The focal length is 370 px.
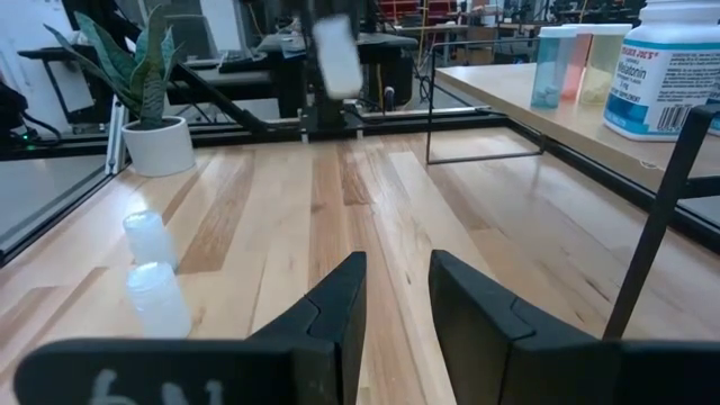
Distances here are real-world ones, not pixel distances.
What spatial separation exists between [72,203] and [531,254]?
60.3cm

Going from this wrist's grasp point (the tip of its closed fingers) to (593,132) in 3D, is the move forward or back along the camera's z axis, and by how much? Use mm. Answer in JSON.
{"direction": "forward", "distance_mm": 134}

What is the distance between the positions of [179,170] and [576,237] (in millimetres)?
586

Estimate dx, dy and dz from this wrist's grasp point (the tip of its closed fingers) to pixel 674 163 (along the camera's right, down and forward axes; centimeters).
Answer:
(14.0, -3.9, 6.6)

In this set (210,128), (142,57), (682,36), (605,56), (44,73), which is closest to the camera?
(682,36)

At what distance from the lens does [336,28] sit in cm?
31.6

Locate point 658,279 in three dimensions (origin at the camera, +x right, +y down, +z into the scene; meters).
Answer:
(0.270, 0.068, 0.331)

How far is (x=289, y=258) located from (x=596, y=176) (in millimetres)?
447

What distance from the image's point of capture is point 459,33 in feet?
9.517

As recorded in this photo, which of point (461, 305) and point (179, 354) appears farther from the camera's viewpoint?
point (461, 305)

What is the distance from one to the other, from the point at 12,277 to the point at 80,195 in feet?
0.639

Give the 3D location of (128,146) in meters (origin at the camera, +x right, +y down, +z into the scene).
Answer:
(-0.377, -0.094, 0.583)

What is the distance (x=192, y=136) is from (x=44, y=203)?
0.884 ft

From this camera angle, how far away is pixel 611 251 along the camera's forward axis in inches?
14.61

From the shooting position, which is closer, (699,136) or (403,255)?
(699,136)

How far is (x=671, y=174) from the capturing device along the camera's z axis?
177 mm

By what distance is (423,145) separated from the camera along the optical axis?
0.671 m

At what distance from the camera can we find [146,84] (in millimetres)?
552

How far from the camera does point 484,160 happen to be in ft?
1.964

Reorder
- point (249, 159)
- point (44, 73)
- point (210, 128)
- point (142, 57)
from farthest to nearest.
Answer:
point (44, 73)
point (210, 128)
point (249, 159)
point (142, 57)

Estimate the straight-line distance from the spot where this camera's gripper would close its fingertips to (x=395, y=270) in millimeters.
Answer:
253

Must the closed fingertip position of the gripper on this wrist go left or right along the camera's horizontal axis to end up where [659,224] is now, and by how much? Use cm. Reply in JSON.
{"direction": "right", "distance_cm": 13.7}

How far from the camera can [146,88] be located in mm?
555

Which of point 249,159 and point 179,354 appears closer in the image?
point 179,354

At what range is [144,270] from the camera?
27.2 centimetres

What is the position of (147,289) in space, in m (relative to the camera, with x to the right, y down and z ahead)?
(-0.154, 0.061, 0.260)

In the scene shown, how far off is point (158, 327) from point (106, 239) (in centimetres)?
22.0
